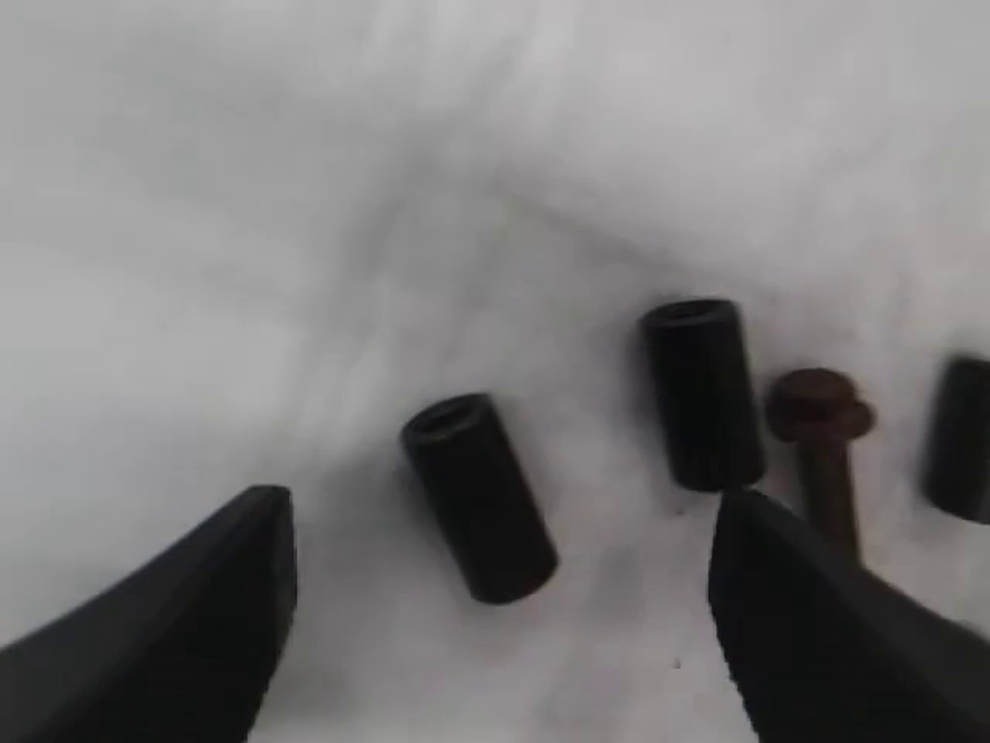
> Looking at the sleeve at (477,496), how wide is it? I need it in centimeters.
about 1.8 centimeters
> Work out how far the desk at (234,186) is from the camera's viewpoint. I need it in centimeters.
about 12.7 centimeters
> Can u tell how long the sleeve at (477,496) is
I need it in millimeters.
about 37 millimeters
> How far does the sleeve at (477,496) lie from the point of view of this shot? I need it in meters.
about 0.129 meters
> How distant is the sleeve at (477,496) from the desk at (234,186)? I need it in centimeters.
about 6.6 centimeters
